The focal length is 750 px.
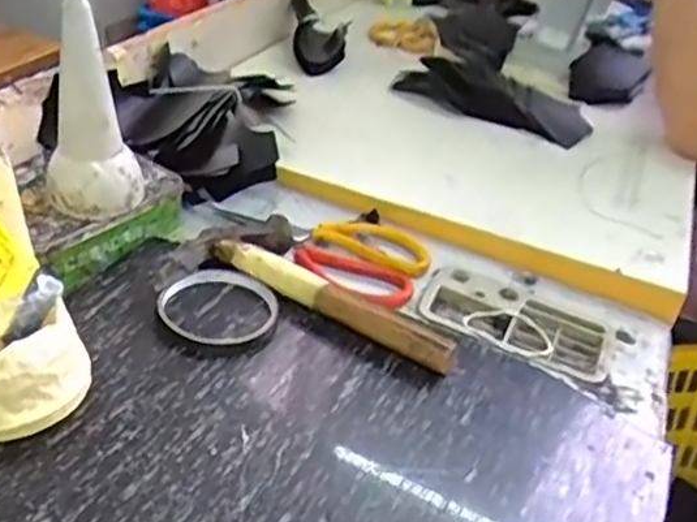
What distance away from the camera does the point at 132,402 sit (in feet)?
1.440

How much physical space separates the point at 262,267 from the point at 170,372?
0.115m

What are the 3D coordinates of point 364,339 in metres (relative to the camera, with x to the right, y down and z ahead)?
(0.011, 0.054, 0.522)

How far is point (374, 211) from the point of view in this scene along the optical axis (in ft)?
2.304

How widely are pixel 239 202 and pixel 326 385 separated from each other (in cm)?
30.0

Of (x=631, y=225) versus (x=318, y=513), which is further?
(x=631, y=225)

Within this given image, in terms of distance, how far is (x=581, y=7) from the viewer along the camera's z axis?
1304mm

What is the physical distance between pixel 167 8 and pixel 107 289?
2.202 metres

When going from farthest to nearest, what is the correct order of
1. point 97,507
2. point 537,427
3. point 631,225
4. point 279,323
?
point 631,225
point 279,323
point 537,427
point 97,507

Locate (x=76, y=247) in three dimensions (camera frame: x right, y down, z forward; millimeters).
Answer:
(-199, -9, 545)

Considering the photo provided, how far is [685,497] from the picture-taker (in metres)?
1.060

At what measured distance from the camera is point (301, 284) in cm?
53.4

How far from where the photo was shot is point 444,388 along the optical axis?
50.4 centimetres

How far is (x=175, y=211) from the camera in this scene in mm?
621

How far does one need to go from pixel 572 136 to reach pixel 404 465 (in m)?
0.689

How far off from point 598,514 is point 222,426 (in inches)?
8.70

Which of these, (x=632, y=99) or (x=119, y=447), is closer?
(x=119, y=447)

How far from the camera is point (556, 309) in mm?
637

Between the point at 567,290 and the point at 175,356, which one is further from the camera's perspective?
the point at 567,290

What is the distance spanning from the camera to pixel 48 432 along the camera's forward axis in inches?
16.15

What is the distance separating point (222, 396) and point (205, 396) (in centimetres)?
1.0

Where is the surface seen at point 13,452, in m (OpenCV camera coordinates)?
(-0.179, 0.103, 0.397)

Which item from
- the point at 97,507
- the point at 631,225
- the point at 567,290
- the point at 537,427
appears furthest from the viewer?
the point at 631,225
